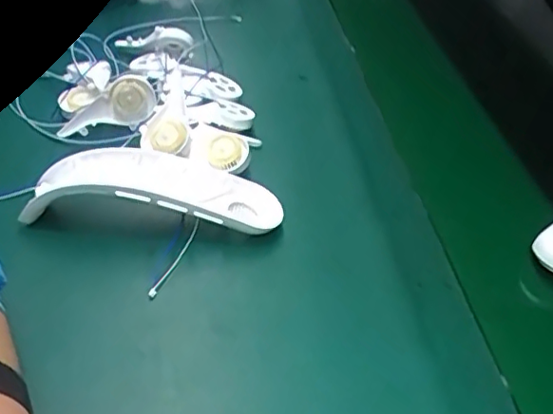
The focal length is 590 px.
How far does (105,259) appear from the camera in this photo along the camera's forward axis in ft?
1.469

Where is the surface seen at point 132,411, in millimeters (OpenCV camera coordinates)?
(-87, 124, 356)

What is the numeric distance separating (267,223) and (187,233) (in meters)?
0.065

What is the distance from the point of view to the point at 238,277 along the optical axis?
17.85 inches

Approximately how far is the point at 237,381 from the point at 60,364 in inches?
4.50

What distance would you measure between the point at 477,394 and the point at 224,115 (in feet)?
1.115

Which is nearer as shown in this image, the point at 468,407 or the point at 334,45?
the point at 468,407

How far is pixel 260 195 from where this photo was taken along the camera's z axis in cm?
47.7

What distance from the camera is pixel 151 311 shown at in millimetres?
414

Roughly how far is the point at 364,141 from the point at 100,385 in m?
0.352

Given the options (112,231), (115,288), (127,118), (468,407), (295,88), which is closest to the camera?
(468,407)

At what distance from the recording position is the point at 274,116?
2.411 ft

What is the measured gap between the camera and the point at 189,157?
1.718 ft

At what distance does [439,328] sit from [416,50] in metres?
0.649

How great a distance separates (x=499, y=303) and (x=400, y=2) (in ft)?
2.112

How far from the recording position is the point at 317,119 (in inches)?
26.61

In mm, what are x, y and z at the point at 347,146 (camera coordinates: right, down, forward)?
(75, -64, 622)

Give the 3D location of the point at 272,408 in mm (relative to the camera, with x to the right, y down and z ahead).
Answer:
(-3, 126, 366)

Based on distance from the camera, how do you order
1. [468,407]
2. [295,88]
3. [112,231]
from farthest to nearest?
[295,88]
[112,231]
[468,407]

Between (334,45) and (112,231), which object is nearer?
(112,231)

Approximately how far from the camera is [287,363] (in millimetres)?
396

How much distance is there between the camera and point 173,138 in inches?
20.57

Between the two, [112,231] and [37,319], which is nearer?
[37,319]
